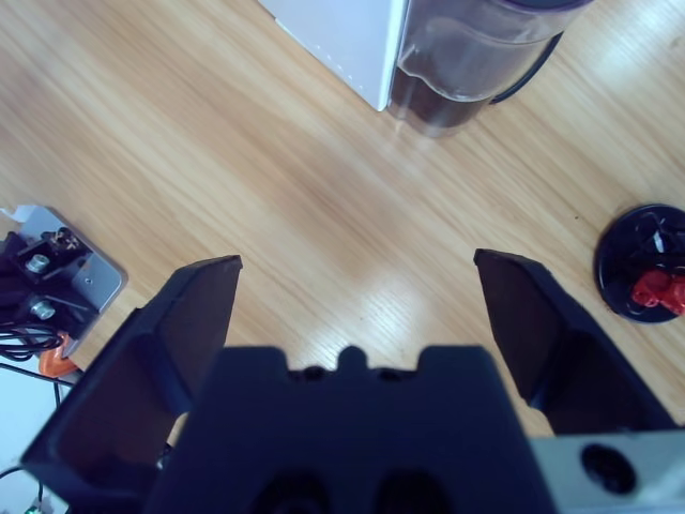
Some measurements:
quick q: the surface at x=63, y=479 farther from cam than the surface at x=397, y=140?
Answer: no
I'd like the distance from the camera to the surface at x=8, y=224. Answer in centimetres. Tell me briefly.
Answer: The surface at x=8, y=224 lies at roughly 30.3cm from the camera.
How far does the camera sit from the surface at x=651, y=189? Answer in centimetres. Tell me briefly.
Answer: Along the camera's viewing axis, the surface at x=651, y=189 is 28.9cm out.
